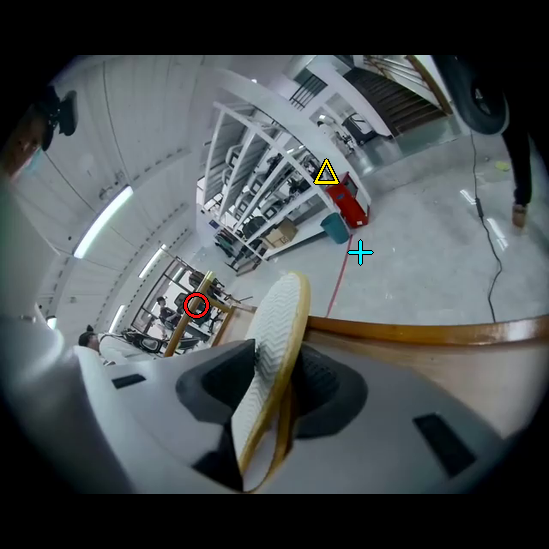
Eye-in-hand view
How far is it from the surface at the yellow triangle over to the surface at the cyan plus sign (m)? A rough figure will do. 1.1 metres or so.
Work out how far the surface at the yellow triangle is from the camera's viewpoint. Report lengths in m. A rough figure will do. I'd estimate 1.2 metres.
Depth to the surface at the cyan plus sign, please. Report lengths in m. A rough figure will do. Maybe 1.0 metres.
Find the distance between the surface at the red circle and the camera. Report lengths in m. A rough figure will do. Maybe 0.4 metres.
